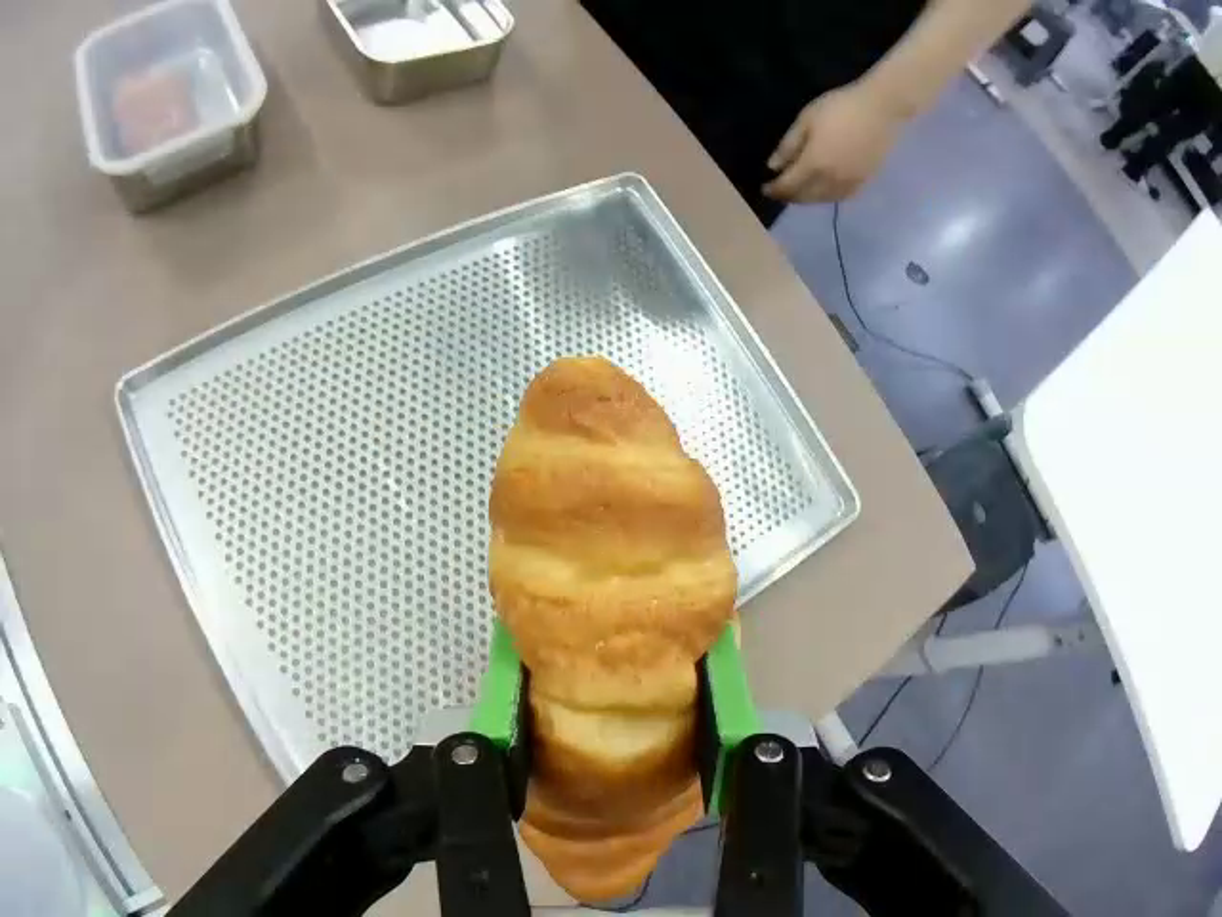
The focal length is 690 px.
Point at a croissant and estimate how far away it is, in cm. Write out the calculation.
Position in the image: (613, 577)
Edge pixels: (514, 638), (732, 610)
Size in the image = sqrt((732 - 514)^2 + (638 - 610)^2) = 220 px
Real size ≈ 4.1 cm
Distance from the camera = focal length * real size / size in the image = 690 * 4.1 / 220 = 12.9 cm
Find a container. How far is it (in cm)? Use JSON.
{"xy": [172, 85], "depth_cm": 38.1}
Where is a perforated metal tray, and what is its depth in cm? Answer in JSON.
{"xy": [316, 440], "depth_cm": 38.3}
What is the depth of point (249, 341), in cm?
38.8
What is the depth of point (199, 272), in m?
0.391
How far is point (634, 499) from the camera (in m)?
0.122
